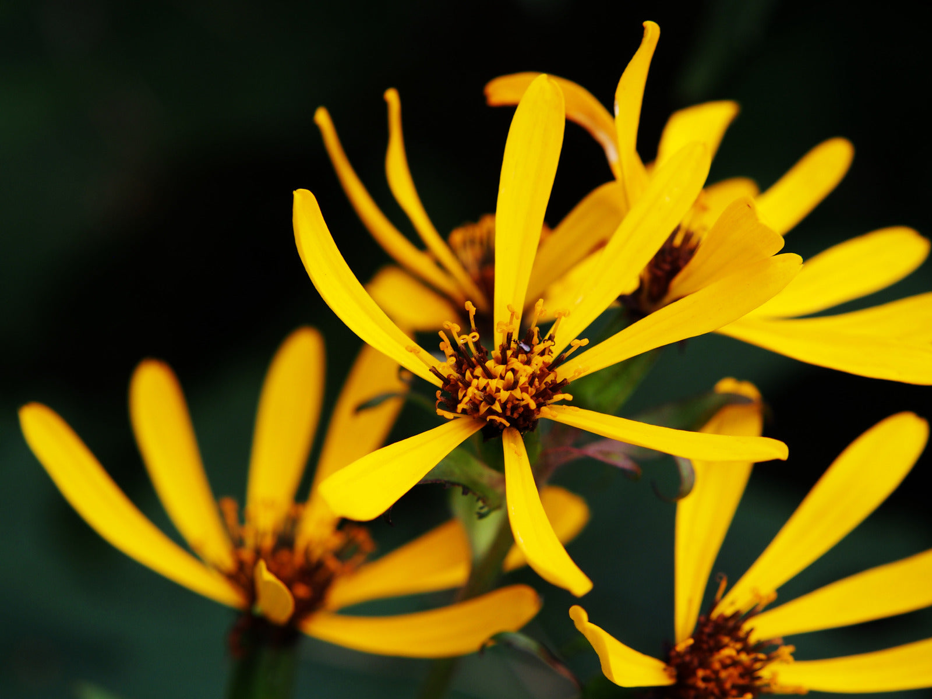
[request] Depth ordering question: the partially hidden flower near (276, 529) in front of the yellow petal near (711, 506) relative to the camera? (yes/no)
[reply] No
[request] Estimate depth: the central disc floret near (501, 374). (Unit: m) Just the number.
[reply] 0.160
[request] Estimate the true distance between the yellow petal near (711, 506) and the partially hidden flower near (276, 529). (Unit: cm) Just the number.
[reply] 6.4
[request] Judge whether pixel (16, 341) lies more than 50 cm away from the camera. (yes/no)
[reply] No
